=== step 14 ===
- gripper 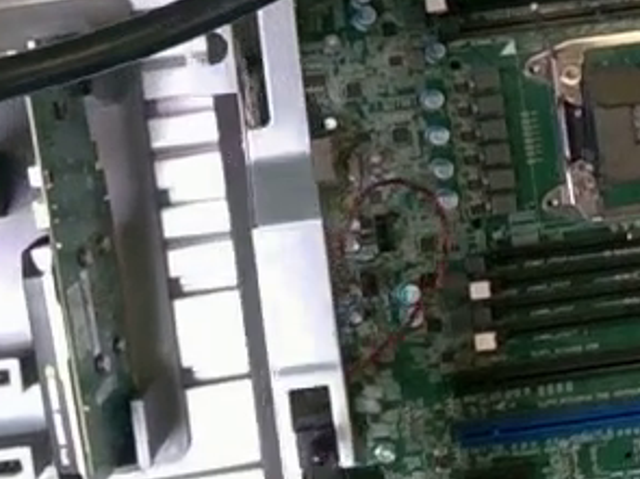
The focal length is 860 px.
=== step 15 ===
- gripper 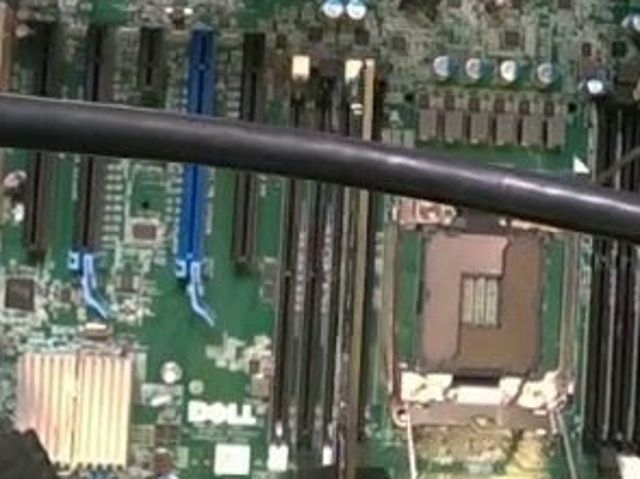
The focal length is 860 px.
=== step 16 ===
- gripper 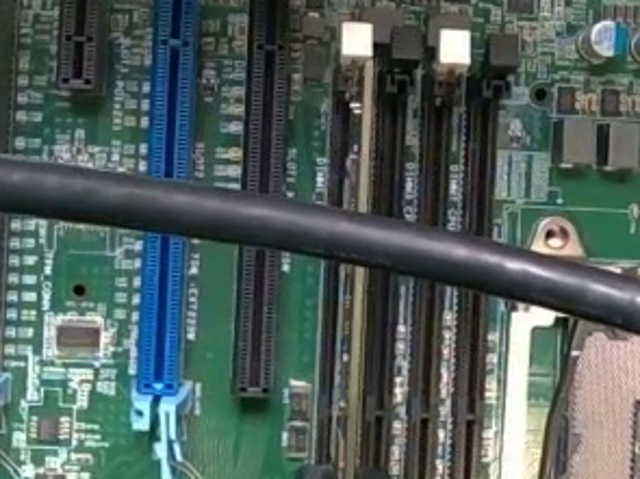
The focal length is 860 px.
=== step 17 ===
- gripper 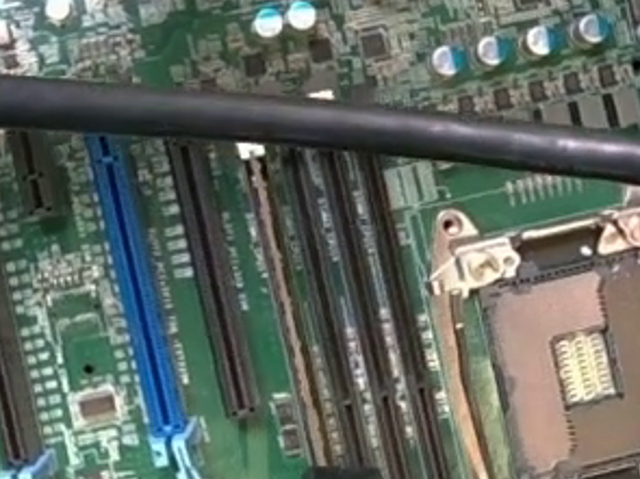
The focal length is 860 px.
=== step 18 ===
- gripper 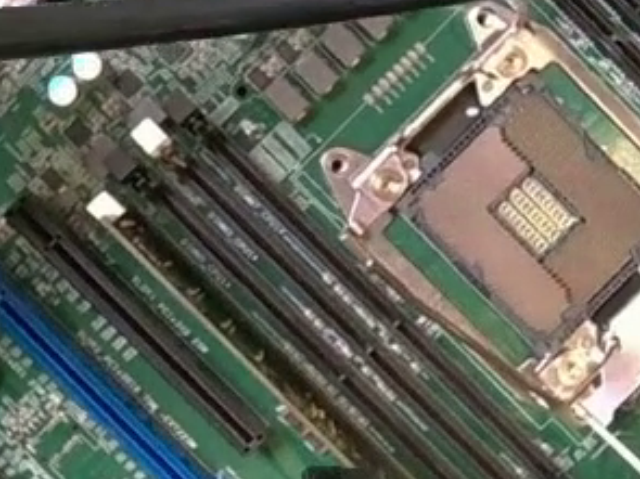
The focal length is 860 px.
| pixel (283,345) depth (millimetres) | 234 |
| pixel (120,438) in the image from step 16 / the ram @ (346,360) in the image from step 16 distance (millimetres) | 54 |
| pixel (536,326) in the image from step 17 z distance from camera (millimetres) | 244 |
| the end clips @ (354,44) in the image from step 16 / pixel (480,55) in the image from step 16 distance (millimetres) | 35 |
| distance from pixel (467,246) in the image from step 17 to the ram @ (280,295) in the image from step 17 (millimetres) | 53 |
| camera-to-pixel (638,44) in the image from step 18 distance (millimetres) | 233 |
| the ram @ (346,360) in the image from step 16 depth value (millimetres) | 195 |
